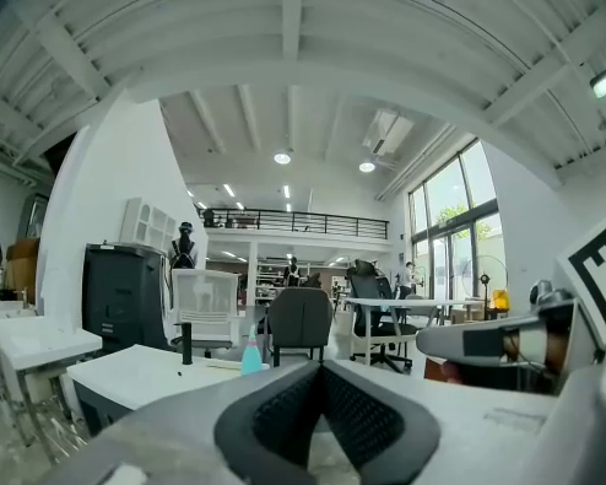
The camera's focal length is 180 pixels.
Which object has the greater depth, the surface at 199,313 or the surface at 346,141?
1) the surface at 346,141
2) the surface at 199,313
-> 1
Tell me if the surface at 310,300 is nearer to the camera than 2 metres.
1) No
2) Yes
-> 2
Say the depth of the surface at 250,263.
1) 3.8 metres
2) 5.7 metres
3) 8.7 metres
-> 2
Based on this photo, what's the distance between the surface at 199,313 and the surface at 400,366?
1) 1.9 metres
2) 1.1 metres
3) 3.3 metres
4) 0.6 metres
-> 1
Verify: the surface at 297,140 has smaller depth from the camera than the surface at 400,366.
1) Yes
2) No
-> 2
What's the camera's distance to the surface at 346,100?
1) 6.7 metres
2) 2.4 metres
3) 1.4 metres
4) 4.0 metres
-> 4
